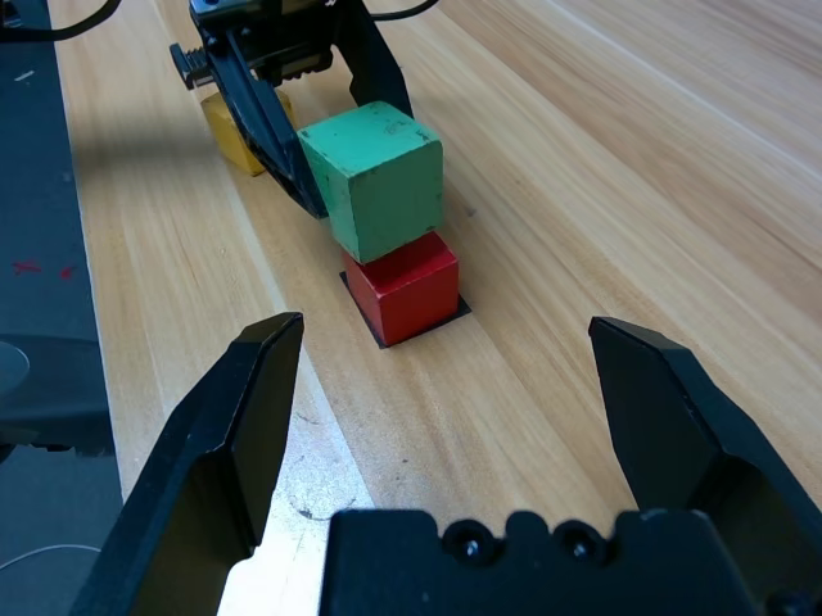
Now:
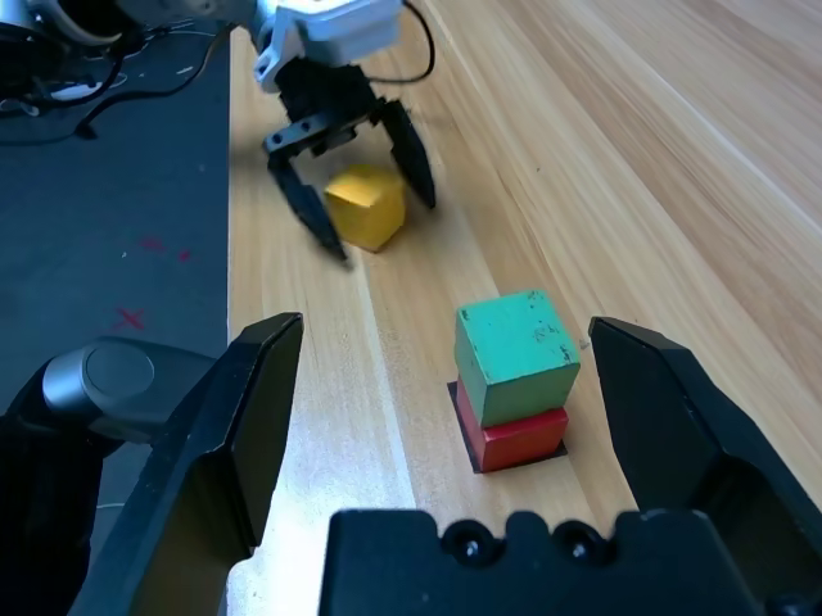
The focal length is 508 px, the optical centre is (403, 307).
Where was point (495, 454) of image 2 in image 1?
[394, 320]
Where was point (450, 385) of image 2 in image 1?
[342, 274]
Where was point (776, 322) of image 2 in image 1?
[645, 158]
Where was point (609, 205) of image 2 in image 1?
[476, 86]
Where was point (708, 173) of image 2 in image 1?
[565, 45]
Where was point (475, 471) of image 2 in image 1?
[381, 347]
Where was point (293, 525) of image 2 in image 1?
hidden
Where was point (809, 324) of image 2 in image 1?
[674, 154]
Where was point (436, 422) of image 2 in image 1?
[333, 312]
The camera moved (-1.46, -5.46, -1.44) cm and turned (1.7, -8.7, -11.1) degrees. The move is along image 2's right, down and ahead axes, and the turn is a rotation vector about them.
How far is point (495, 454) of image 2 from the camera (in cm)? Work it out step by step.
In image 1: (394, 320)
Lens distortion: small
With the camera's turn undone = (394, 320) rotated by (-1.7, 8.7, 11.1) degrees = (467, 341)
Disparity in y = 341 − 454 = -113 px
Pixels from centre = 341 − 307 = 34 px
Depth = (focal length × move down − pixels from centre × move ahead) / disparity = (508 × (-5.46) − 34 × (-1.44)) / (-113) = (-2773.68 − (-48.96)) / (-113) = -2724.72 / (-113) = 24.1 cm
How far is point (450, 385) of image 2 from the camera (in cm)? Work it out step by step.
In image 1: (342, 274)
Lens distortion: small
With the camera's turn undone = (342, 274) rotated by (-1.7, 8.7, 11.1) degrees = (425, 286)
Disparity in y = 286 − 385 = -99 px
Pixels from centre = 286 − 307 = -21 px
Depth = (focal length × move down − pixels from centre × move ahead) / disparity = (508 × (-5.46) − (-21) × (-1.44)) / (-99) = (-2773.68 − 30.24) / (-99) = -2803.92 / (-99) = 28.3 cm
